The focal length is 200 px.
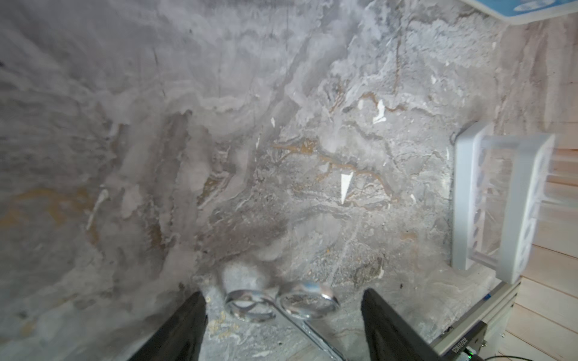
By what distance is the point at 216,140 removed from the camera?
0.086 meters

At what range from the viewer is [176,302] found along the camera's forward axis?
0.093m

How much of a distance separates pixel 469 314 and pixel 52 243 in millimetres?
529

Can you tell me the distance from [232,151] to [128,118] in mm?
38

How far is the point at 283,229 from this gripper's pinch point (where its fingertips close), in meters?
0.034

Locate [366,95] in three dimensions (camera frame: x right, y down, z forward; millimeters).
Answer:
(50, -51, 121)

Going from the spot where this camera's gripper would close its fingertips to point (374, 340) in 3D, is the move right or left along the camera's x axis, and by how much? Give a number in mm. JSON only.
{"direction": "right", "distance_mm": 38}

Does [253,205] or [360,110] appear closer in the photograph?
[253,205]

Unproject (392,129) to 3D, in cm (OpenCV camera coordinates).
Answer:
(7.5, -3.6, 13.9)

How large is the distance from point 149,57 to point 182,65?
0.010m

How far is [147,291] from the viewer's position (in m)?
0.086

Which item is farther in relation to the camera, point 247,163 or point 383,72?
point 383,72

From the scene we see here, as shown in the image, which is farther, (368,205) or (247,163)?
(368,205)

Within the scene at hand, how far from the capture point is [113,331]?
8.3cm

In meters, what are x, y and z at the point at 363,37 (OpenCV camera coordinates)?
(0.044, -0.076, 0.111)

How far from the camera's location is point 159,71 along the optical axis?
72 millimetres

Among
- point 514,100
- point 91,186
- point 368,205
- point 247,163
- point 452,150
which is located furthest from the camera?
point 514,100

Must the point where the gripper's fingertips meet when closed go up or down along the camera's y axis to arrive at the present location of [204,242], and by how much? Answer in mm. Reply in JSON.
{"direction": "up", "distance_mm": 26}

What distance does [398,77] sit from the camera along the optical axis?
0.430ft

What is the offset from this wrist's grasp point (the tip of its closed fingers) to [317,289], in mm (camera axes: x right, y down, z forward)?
(24, 13, 40)

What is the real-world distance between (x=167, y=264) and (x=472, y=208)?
0.268m

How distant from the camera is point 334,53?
0.342 feet

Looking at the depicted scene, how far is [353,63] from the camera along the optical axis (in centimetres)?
11.1

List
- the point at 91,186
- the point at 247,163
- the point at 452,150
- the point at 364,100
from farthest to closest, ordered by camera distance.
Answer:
1. the point at 452,150
2. the point at 364,100
3. the point at 247,163
4. the point at 91,186

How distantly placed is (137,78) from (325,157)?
90 millimetres

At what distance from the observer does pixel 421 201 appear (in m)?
0.179

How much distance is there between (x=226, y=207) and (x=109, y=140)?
0.048m
